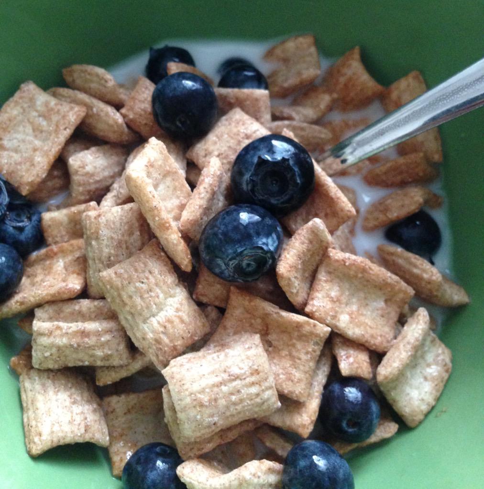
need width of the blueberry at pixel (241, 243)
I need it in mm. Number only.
16
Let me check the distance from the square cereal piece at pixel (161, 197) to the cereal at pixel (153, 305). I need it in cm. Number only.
2.1
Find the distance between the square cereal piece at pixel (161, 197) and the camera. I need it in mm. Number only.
165
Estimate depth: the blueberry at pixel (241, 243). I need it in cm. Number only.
15.7
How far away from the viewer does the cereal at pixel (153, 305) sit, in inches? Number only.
6.4
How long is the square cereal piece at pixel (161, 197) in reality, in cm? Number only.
2.5
